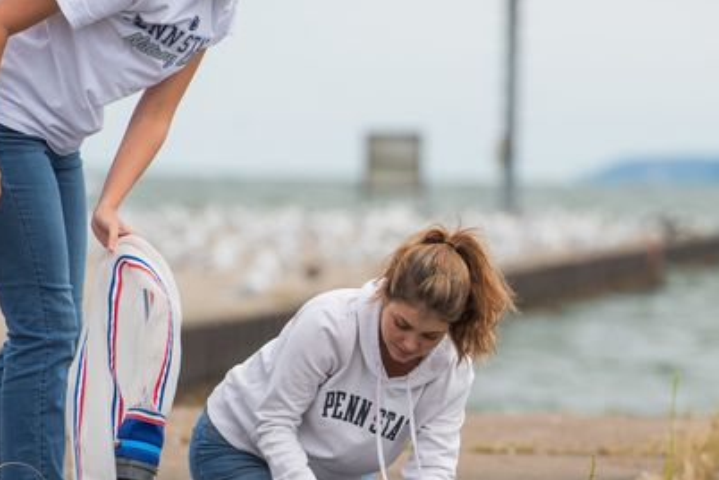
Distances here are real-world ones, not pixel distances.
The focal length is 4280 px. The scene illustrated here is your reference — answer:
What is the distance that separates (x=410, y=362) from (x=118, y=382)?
0.95m

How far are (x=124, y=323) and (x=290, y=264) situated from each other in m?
54.6

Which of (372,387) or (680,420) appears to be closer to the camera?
(372,387)

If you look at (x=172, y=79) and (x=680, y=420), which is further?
(x=680, y=420)

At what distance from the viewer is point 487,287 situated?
11.8 m

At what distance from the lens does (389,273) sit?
11.8 metres

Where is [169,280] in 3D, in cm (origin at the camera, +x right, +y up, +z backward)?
(-54, -11, -1209)

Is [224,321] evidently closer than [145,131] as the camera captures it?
No

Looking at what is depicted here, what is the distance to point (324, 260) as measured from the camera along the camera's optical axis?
68164mm

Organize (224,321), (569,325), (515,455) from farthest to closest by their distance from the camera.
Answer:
(569,325)
(224,321)
(515,455)

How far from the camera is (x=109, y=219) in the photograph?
1198cm

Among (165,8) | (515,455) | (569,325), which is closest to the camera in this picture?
(165,8)

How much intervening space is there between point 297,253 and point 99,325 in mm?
59138

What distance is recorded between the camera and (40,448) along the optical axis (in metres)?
12.0

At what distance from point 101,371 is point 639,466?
704cm

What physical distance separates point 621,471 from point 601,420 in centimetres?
416

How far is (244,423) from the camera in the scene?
12.6m

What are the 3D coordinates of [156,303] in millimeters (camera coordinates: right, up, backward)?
(-560, -175, -11828)

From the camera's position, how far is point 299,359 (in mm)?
12120

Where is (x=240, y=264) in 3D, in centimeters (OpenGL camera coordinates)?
(-187, -38, -6738)

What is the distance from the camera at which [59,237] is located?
1195cm

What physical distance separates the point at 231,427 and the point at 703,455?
4675 mm

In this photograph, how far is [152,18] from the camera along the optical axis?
11.6 m
